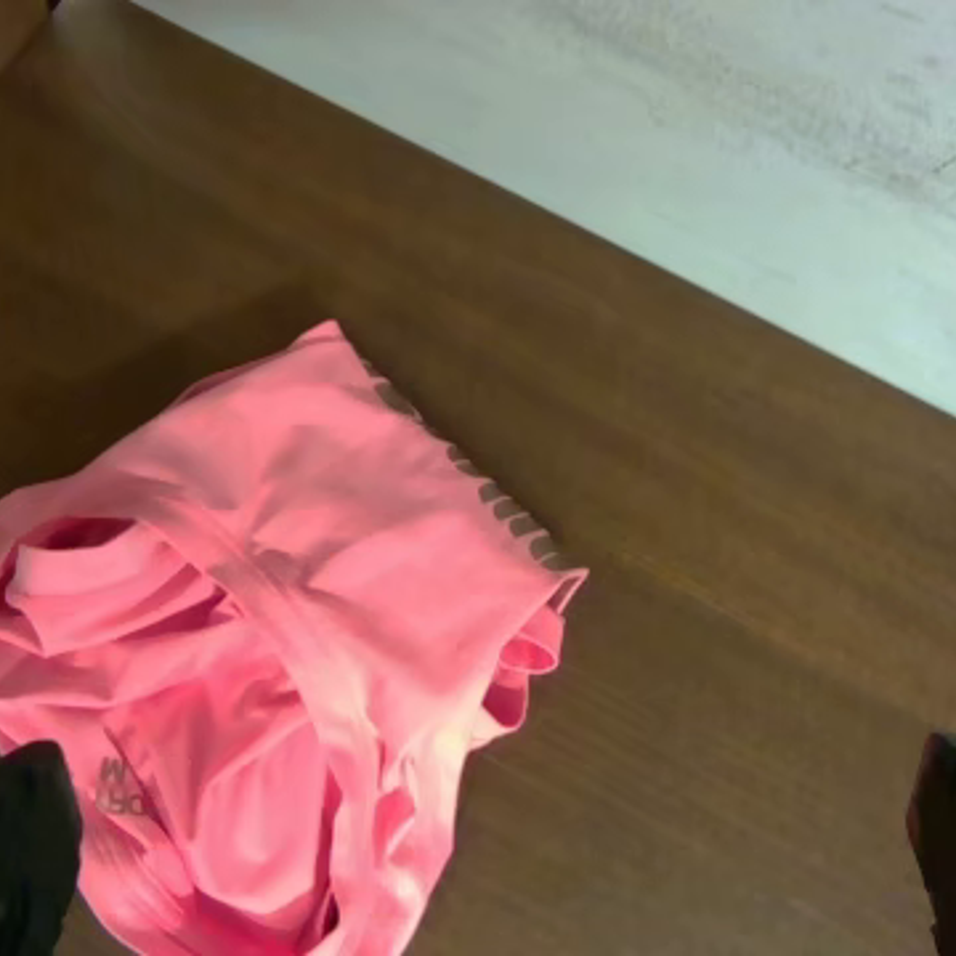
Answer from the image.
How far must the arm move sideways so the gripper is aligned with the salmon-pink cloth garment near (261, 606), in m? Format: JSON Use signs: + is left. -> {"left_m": 0.09}
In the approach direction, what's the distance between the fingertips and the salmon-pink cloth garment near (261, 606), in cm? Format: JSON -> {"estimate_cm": 19}
